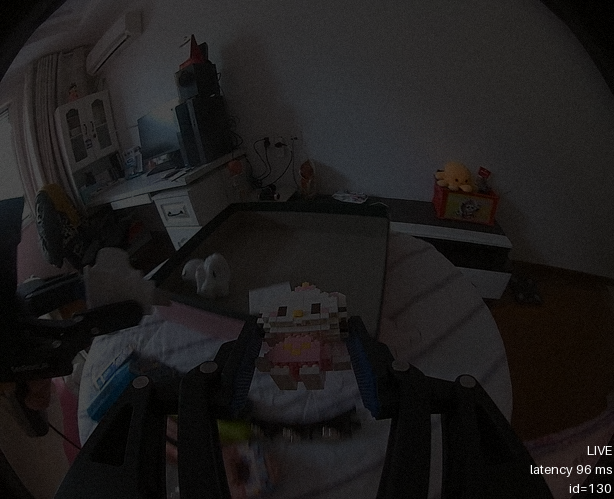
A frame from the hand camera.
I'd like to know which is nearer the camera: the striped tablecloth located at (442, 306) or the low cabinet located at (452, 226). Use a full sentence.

Between the striped tablecloth located at (442, 306) and the low cabinet located at (452, 226), the one more in the foreground is the striped tablecloth.

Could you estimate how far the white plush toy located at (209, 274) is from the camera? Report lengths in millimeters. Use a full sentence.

Along the camera's viewing axis, the white plush toy located at (209, 274) is 269 millimeters out.

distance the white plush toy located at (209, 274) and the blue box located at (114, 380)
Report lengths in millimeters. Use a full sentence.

The estimated distance from the blue box located at (114, 380) to the white plush toy located at (209, 274) is 184 millimeters.

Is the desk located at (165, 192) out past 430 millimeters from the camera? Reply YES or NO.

YES

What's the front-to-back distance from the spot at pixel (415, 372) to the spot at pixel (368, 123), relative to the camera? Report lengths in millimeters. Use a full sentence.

The offset in depth of the spot at pixel (368, 123) relative to the spot at pixel (415, 372) is 944 millimeters.

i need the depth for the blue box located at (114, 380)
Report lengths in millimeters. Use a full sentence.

The scene depth at the blue box located at (114, 380) is 184 millimeters.

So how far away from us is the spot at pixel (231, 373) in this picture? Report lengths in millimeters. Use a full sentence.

The z-distance from the camera to the spot at pixel (231, 373) is 74 millimeters.

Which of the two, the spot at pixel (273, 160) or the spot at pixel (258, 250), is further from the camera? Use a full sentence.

Measured from the camera, the farther of the spot at pixel (273, 160) and the spot at pixel (258, 250) is the spot at pixel (273, 160).

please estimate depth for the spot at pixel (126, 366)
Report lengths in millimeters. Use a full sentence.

The spot at pixel (126, 366) lies at roughly 203 millimeters from the camera.

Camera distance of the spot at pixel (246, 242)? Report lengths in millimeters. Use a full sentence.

From the viewpoint of this photo, the spot at pixel (246, 242) is 395 millimeters away.

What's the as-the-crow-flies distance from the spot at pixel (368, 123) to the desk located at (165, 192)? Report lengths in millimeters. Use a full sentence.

In the real scene, the spot at pixel (368, 123) and the desk located at (165, 192) are separated by 1078 millimeters, point to point.

